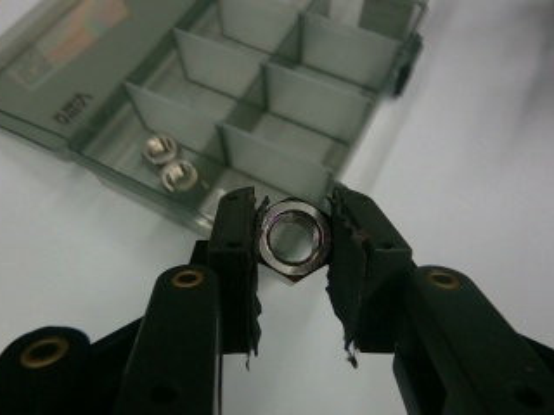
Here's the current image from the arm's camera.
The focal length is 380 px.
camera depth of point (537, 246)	210 mm
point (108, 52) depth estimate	269 mm
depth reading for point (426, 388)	66 mm
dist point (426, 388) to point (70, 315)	184 mm
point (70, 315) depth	190 mm
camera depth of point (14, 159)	231 mm
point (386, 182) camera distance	226 mm
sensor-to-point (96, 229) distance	211 mm
